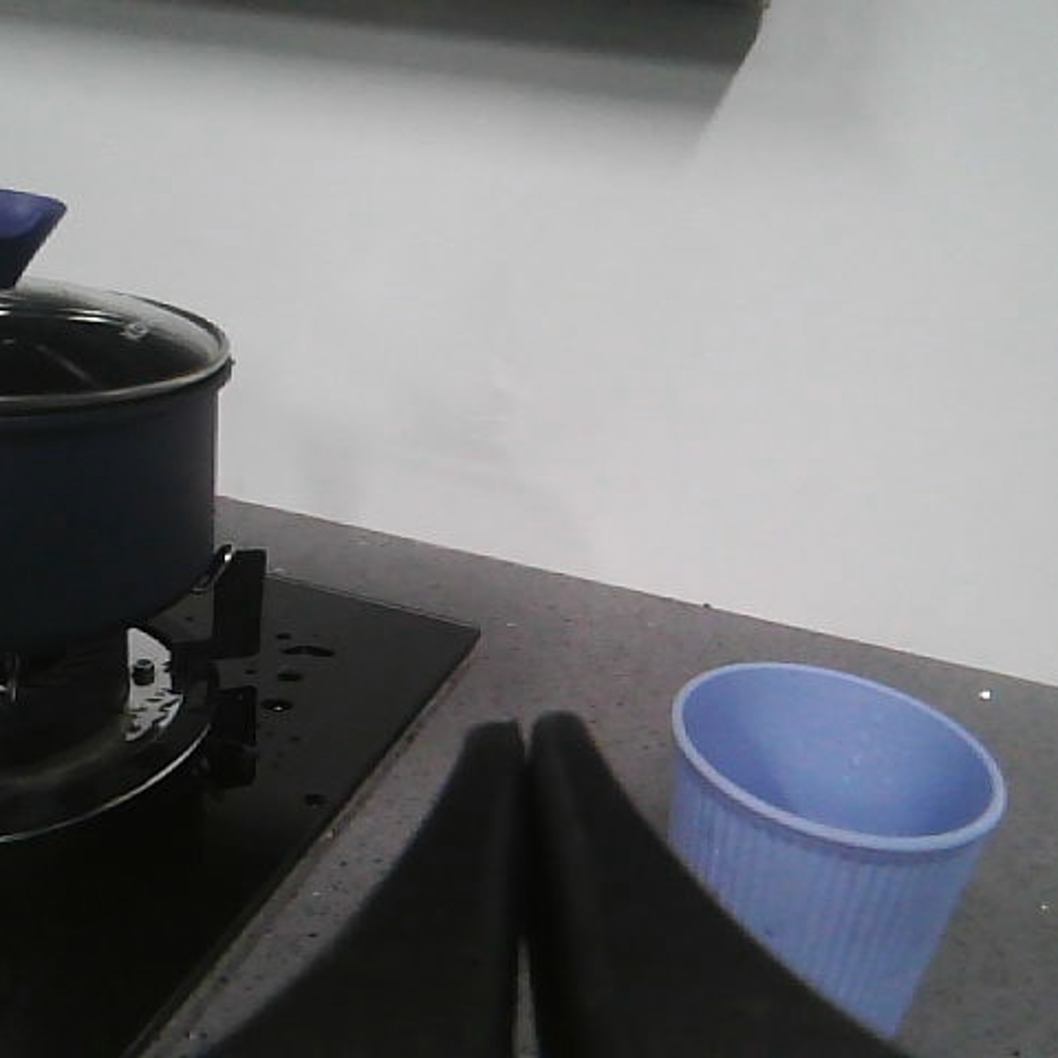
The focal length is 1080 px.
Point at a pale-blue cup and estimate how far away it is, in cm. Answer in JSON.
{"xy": [832, 838], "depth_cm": 23.9}
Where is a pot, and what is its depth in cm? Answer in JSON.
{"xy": [7, 497], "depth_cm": 31.8}
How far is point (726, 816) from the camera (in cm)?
25.3
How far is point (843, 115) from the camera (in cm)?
52.7
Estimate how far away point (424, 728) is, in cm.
46.3
